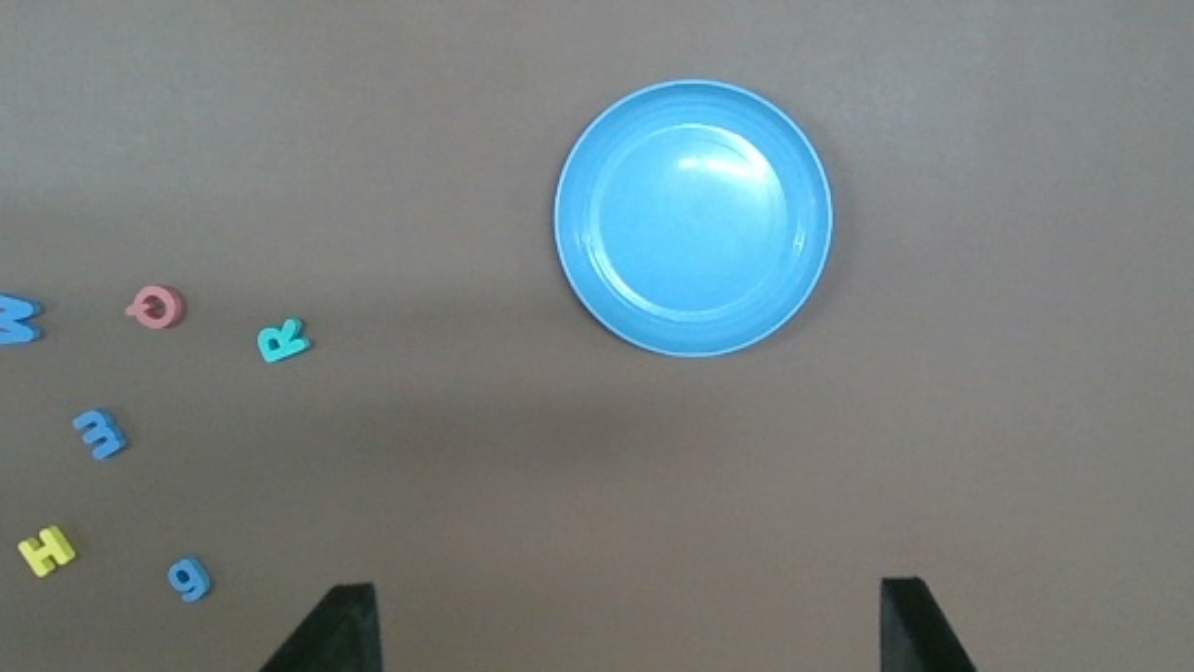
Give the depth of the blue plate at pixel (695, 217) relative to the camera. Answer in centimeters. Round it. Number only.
63
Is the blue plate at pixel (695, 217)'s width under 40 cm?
Yes.
